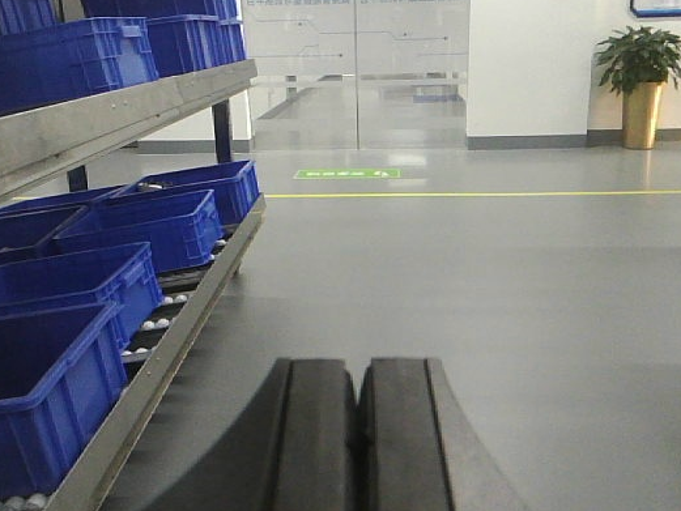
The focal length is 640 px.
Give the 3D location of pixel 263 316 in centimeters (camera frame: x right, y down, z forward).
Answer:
(-27.7, 22.3, 235.0)

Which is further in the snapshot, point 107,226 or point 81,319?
point 107,226

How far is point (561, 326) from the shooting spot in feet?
7.22

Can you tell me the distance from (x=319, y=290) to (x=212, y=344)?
0.53 metres

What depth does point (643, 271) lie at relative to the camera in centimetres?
263.6

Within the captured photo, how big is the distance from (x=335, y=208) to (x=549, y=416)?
215.1 centimetres

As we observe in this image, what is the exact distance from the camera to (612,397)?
5.859 feet

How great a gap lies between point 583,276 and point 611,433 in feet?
3.48

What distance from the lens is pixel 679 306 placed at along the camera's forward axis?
7.586 ft

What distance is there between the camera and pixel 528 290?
2.49 metres

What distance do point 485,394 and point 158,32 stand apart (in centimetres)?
132.7

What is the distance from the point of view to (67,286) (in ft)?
5.26

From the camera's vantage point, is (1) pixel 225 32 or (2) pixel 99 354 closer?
(2) pixel 99 354

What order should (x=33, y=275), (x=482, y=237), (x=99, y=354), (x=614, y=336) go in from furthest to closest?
(x=482, y=237)
(x=614, y=336)
(x=33, y=275)
(x=99, y=354)

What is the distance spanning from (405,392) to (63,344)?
4.114 feet

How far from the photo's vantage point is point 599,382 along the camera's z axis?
73.55 inches

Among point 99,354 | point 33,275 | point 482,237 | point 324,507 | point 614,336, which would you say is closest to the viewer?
point 324,507

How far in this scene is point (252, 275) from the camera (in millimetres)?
2752

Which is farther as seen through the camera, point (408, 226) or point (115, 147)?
point (408, 226)

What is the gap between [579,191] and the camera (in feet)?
12.53

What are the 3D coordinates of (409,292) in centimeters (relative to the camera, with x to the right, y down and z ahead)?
(27.2, 14.4, 251.8)

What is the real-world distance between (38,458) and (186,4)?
159.1cm

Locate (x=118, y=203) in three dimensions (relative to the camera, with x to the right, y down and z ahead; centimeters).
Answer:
(-77.6, -18.3, 226.0)
